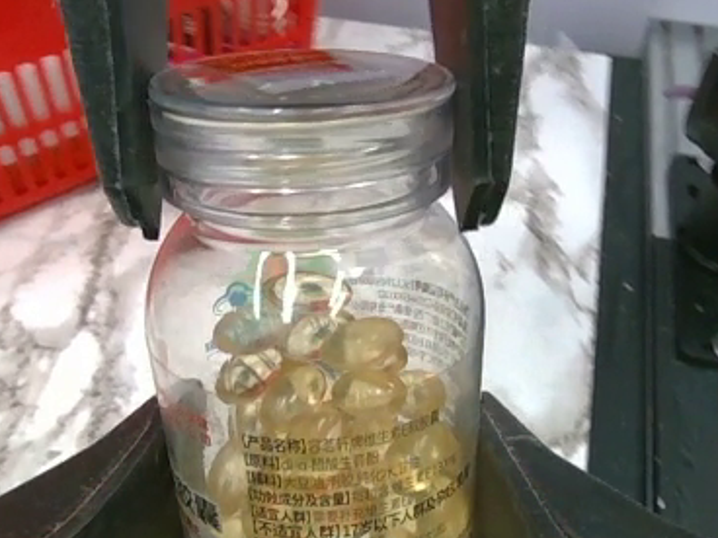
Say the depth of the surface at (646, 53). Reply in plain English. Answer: About 70.1 centimetres.
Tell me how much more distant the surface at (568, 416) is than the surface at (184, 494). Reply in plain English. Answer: Roughly 30.5 centimetres.
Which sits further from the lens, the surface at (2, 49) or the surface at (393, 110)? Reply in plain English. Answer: The surface at (2, 49) sits farther back.
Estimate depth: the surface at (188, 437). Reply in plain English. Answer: Close to 10.6 centimetres.
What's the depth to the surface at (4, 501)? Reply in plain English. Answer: Roughly 9.1 centimetres.
